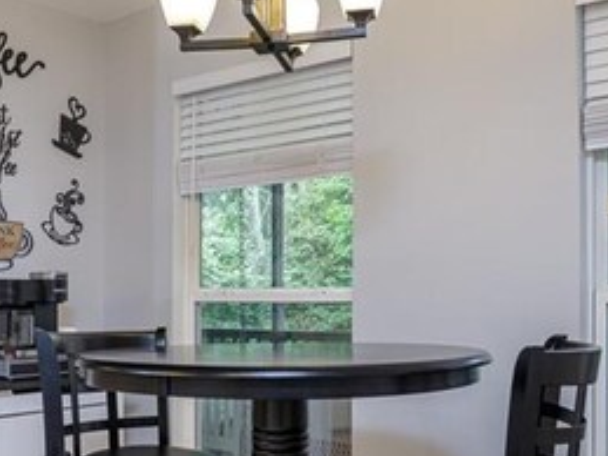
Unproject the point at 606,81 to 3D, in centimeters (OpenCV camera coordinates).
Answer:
(86, -42, 255)

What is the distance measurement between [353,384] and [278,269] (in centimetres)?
177

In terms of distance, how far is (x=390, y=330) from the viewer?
2893mm

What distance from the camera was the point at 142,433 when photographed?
11.5 ft

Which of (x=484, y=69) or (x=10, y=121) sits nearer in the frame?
(x=484, y=69)

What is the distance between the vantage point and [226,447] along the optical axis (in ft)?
11.5

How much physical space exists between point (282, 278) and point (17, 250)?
111 cm

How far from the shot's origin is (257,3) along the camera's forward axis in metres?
1.86

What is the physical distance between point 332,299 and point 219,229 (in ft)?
2.22

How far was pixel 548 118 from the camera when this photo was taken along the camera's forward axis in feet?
8.54

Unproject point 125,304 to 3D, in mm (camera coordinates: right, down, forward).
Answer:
(-801, 341, 3732)

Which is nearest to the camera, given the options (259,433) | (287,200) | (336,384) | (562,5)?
(336,384)

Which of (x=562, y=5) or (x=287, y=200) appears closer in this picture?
(x=562, y=5)

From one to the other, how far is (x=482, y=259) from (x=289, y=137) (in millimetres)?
953

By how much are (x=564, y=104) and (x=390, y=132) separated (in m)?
0.58

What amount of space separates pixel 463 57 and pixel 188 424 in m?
1.88

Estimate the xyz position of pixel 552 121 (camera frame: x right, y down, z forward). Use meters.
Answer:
(0.72, -0.31, 2.59)

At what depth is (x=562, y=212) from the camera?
256 cm

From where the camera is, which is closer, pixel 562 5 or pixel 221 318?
pixel 562 5

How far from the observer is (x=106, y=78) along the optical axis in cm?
387

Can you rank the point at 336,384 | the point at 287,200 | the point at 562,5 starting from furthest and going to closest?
the point at 287,200 → the point at 562,5 → the point at 336,384

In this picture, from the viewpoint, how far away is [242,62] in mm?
3381

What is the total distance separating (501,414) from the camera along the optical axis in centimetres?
263
